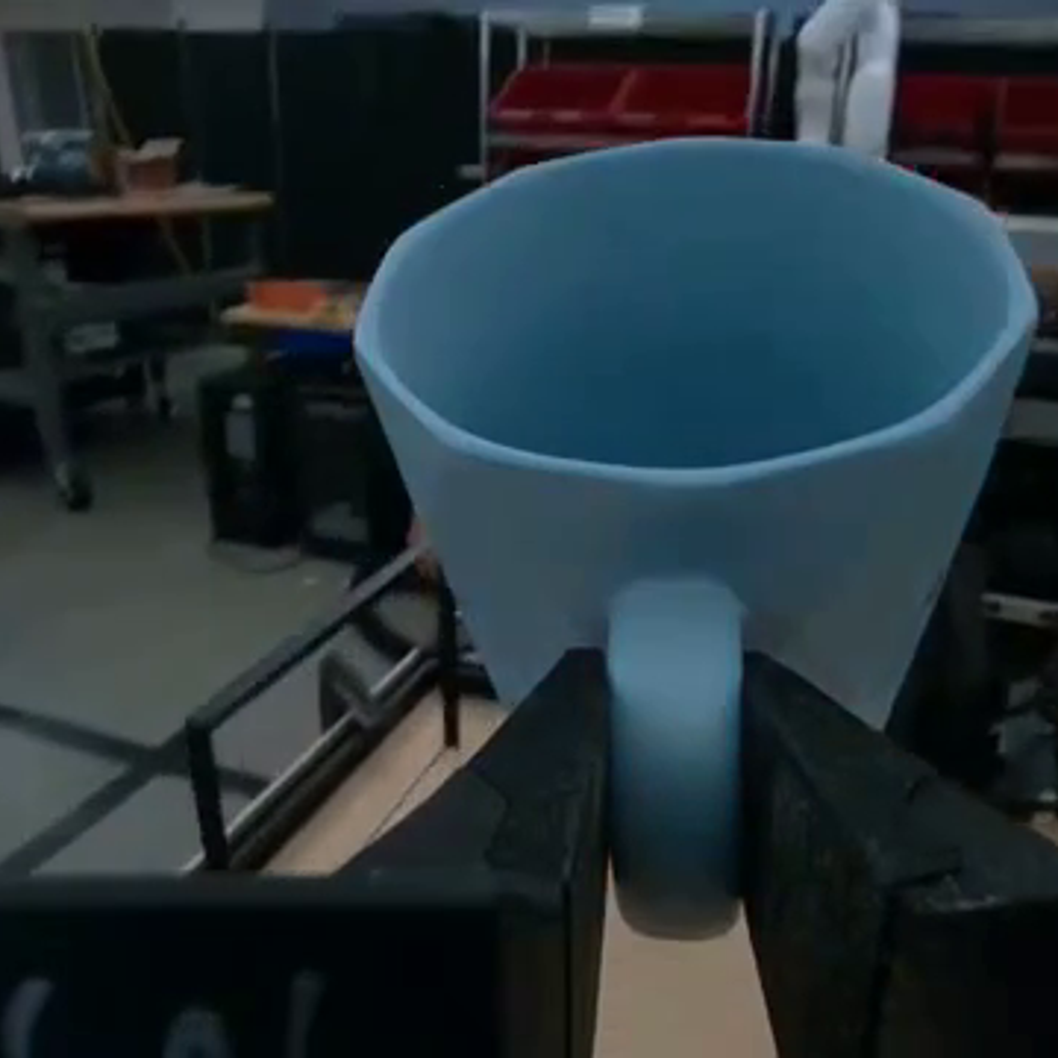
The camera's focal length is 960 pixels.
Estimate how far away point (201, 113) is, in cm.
422.3
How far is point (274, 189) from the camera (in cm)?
420.2
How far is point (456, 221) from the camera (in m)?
0.14
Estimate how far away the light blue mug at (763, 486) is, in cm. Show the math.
Actual span ~ 9.8 cm
Edge pixels: (598, 155), (881, 720)
Apparent span = sqrt((881 - 598)**2 + (720 - 155)**2) = 632 px
Depth = focal length * actual span / apparent span = 960 * 9.8 / 632 = 14.9 cm
